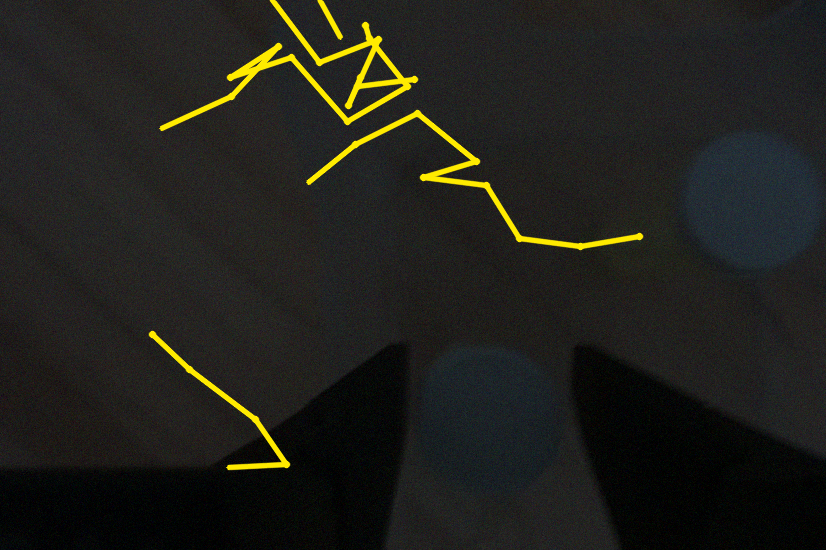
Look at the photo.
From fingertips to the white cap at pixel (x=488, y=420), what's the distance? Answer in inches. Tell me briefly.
About 0.9 inches straight-line.
